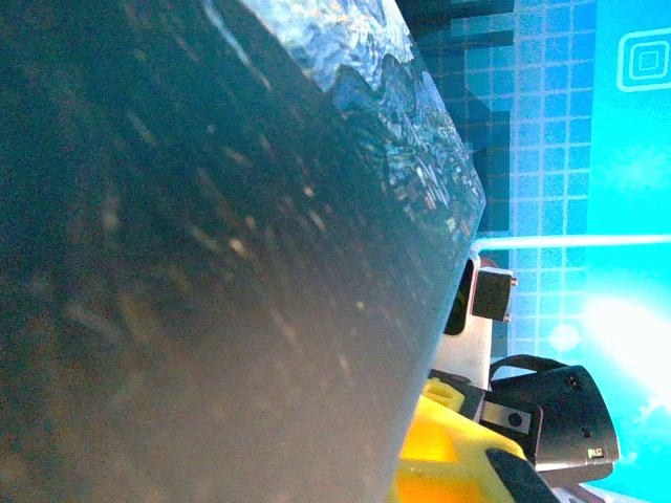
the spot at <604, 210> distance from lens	0.587 m
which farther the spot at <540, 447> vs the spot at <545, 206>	the spot at <545, 206>
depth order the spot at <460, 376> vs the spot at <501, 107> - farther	the spot at <501, 107>
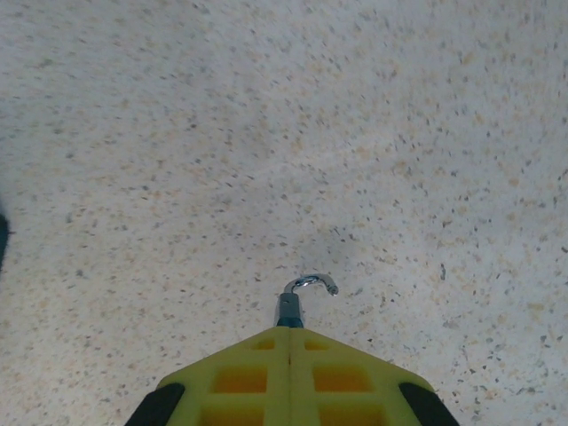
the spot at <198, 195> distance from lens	0.188 m
